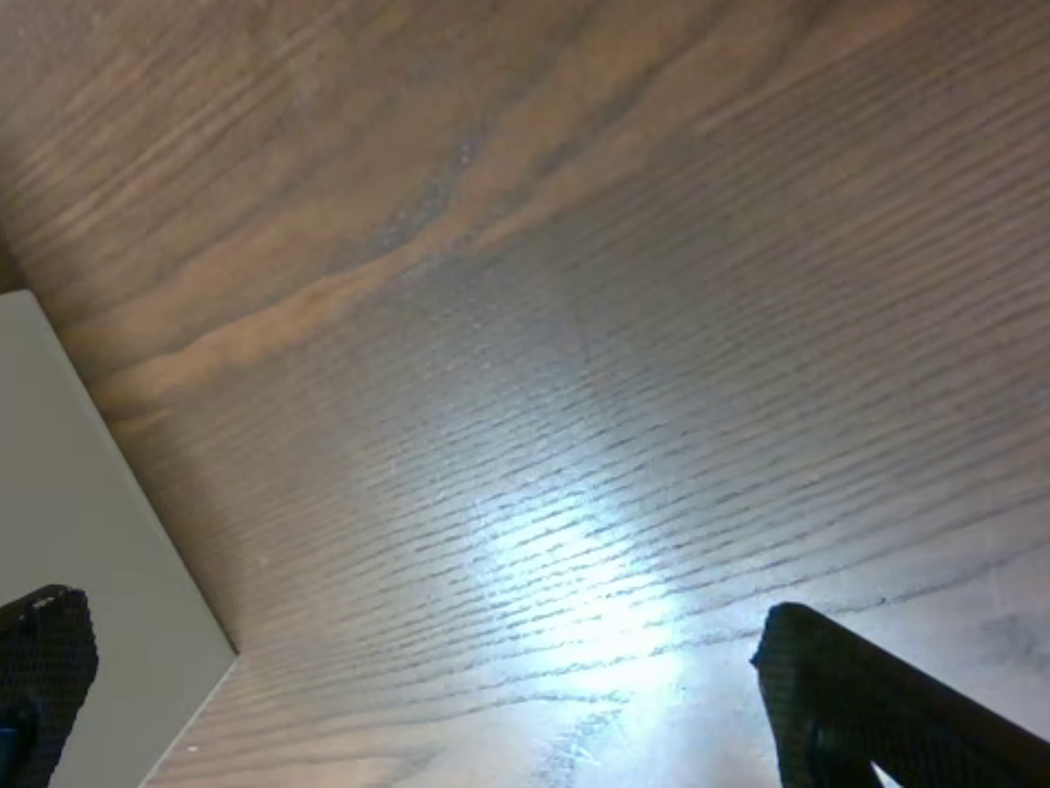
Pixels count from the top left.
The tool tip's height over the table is 6.2 inches.
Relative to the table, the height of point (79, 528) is 1.7 inches.
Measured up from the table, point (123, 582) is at 1.4 inches.
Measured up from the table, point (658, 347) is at 0.0 inches.
